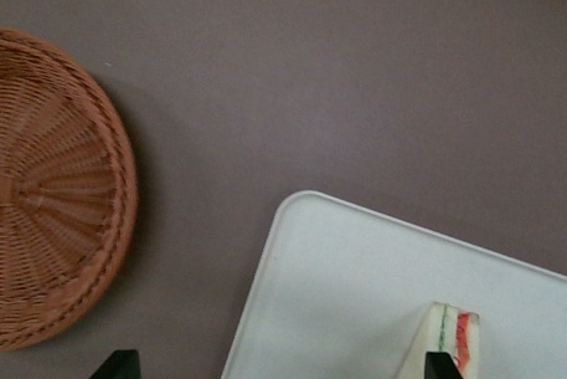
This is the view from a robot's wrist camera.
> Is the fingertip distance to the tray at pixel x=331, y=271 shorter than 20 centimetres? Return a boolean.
false
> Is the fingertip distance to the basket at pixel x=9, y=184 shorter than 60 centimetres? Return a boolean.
true
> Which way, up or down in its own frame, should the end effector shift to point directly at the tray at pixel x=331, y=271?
down
